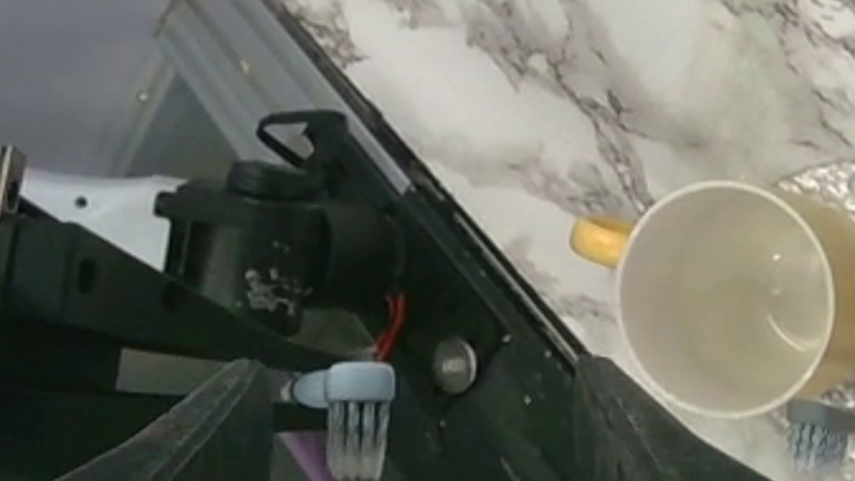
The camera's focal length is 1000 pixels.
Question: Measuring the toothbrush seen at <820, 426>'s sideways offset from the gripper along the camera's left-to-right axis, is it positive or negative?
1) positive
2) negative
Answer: 1

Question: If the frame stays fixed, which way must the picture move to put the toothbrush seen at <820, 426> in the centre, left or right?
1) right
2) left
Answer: 2

